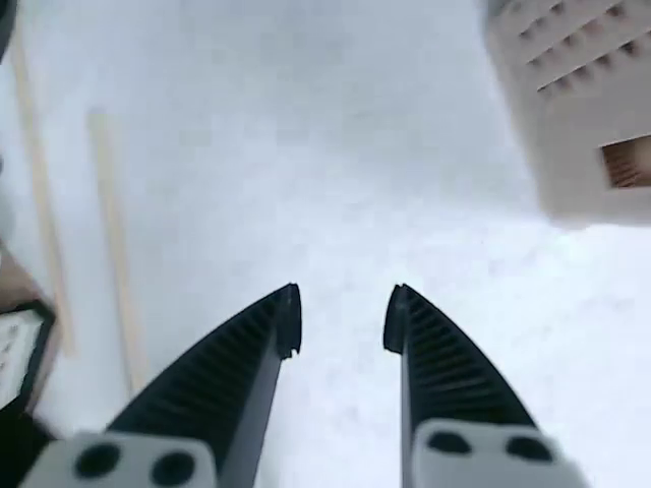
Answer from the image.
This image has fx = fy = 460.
[request] Distance of the loose chopsticks at 113,245 from the lens?
(1) 13 centimetres
(2) 27 centimetres
[reply] 2
[request] Which is the closer of the two, the basket at 575,113 or the spot at 490,162?
(1) the spot at 490,162
(2) the basket at 575,113
[reply] 2
[request] Range to the spot at 634,372?
(1) 30 centimetres
(2) 5 centimetres
(3) 16 centimetres
(4) 9 centimetres
[reply] 1
[request] What's the distance between the spot at 429,208 and the spot at 634,372?
(1) 48 centimetres
(2) 29 centimetres
(3) 17 centimetres
[reply] 3
[request] In the actual world, the loose chopsticks at 113,245 is how far from the spot at 490,162?
(1) 13 centimetres
(2) 23 centimetres
[reply] 2
[request] The spot at 514,205 from the basket at 575,113, distance?
(1) 7 centimetres
(2) 2 centimetres
(3) 1 centimetre
(4) 4 centimetres
[reply] 1
[request] Distance of the spot at 107,380 relative to the spot at 304,229?
(1) 32 centimetres
(2) 14 centimetres
[reply] 2
[request] distance from camera to the spot at 107,380?
(1) 15 centimetres
(2) 27 centimetres
[reply] 2
